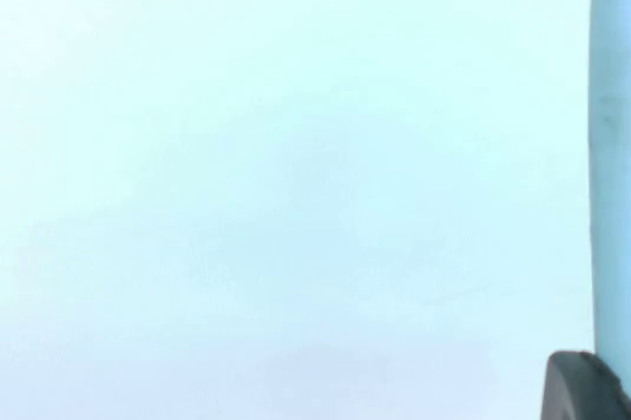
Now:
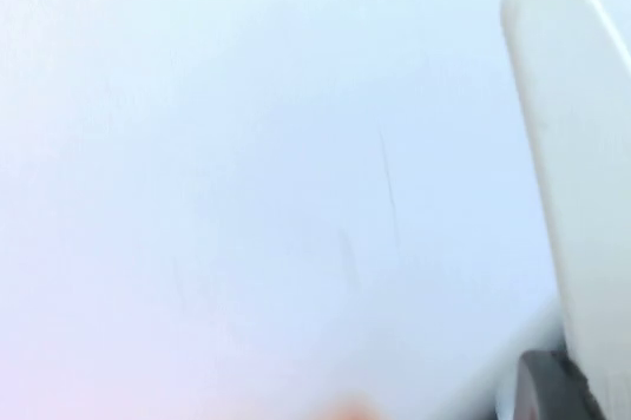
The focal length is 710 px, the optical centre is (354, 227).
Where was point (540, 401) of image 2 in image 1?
on the gripper
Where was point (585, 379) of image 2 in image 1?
on the gripper
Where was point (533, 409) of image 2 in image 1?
on the gripper
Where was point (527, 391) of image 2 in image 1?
on the gripper
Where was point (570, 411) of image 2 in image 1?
on the gripper
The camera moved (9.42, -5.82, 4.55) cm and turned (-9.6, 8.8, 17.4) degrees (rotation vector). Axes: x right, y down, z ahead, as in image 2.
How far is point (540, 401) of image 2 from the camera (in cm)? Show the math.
In image 1: it moves with the camera, so can't triangulate
Estimated depth: about 9.3 cm
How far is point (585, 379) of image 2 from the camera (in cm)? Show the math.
In image 1: it moves with the camera, so can't triangulate
Estimated depth: about 10.1 cm
